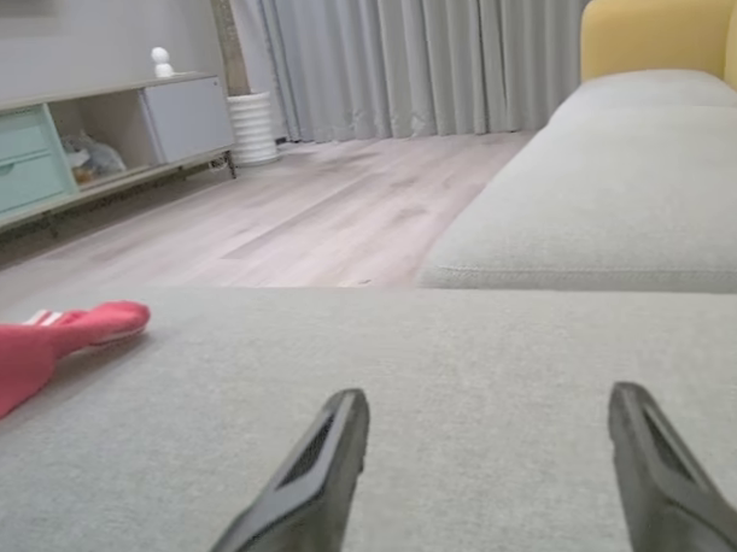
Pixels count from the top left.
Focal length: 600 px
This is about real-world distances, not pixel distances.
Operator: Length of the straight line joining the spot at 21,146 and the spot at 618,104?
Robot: 193.8 centimeters
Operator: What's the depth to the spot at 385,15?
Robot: 374.6 centimeters
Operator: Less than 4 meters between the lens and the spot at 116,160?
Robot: Yes
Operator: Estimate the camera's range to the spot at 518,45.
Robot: 349.8 centimeters
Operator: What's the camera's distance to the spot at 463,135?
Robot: 370.4 centimeters
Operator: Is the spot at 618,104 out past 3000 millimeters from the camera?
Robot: No
